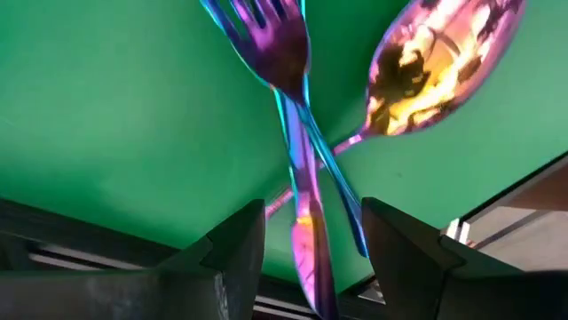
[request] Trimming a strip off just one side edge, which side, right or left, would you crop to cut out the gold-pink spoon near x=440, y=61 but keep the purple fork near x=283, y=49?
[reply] right
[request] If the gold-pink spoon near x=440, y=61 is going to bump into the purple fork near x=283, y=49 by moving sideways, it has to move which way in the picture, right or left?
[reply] left
